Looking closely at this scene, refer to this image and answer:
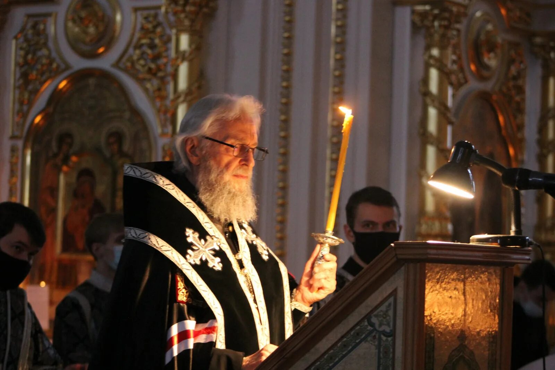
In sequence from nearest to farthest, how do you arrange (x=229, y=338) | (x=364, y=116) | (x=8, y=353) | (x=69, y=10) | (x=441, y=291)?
(x=441, y=291)
(x=229, y=338)
(x=8, y=353)
(x=364, y=116)
(x=69, y=10)

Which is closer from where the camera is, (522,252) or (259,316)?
(522,252)

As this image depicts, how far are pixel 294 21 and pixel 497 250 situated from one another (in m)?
7.38

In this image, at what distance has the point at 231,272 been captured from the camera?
5.98 meters

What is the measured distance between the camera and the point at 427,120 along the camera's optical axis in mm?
11818

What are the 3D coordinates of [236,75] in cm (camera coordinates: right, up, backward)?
(-29, 78, -1156)

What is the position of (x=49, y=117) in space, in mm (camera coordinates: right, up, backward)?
(-1863, 552, -13250)

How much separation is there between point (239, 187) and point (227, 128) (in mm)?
226

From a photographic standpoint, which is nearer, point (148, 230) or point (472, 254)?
point (472, 254)

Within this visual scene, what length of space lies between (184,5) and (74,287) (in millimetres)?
2582

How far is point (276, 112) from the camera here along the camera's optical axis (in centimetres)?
1123

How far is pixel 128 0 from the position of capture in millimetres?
12686

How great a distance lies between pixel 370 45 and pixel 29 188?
353 centimetres

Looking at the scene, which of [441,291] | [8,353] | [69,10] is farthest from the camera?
[69,10]

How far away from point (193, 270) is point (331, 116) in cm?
549

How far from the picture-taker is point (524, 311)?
897cm

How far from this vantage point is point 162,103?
40.3ft

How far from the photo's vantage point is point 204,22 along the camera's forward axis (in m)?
11.9

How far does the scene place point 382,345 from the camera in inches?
155

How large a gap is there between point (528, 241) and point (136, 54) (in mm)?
8507

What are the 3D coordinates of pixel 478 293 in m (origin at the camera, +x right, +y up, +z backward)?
(0.50, -0.27, -4.07)

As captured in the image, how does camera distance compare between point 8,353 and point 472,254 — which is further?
point 8,353

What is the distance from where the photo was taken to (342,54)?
36.6 feet
